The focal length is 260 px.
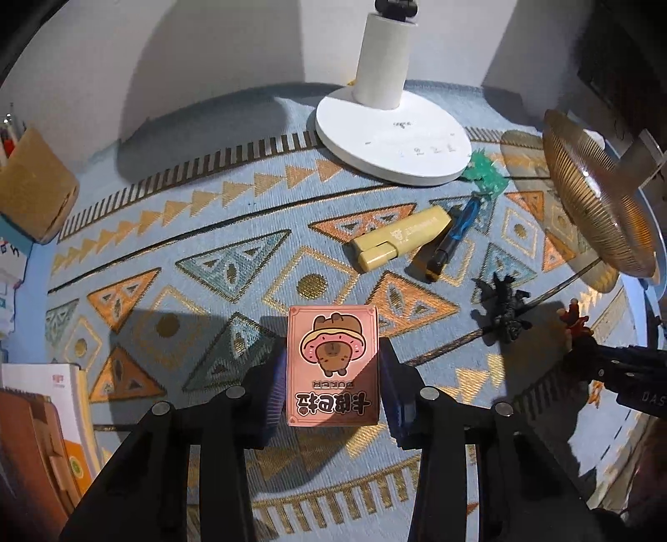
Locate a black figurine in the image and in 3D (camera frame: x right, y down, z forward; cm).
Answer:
[505, 306], at (12.2, 2.0, 14.8)

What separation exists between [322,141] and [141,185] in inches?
7.08

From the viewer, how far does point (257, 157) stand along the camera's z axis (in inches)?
7.89

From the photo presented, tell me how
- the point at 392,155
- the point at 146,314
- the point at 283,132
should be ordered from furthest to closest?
the point at 283,132 > the point at 392,155 > the point at 146,314

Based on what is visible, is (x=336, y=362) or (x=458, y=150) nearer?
(x=336, y=362)

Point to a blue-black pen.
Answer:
(452, 239)

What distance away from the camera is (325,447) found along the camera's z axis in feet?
0.407

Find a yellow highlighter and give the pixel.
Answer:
[399,239]

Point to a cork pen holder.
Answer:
(35, 187)

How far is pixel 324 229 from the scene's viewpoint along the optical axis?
0.177 m

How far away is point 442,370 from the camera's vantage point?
14.4cm

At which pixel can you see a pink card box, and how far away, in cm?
(332, 362), 10.3 cm

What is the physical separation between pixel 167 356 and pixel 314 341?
10.6cm

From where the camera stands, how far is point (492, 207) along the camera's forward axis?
0.652ft

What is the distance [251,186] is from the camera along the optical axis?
0.188 m

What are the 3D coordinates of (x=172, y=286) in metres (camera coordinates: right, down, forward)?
(-0.110, 0.006, 0.154)

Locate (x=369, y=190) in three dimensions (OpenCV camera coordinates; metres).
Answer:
(0.031, -0.069, 0.192)

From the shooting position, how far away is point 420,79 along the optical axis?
253 mm

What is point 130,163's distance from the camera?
0.198 meters

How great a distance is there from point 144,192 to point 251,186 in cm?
11.2

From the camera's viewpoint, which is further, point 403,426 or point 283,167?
point 283,167

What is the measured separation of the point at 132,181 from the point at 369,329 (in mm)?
262
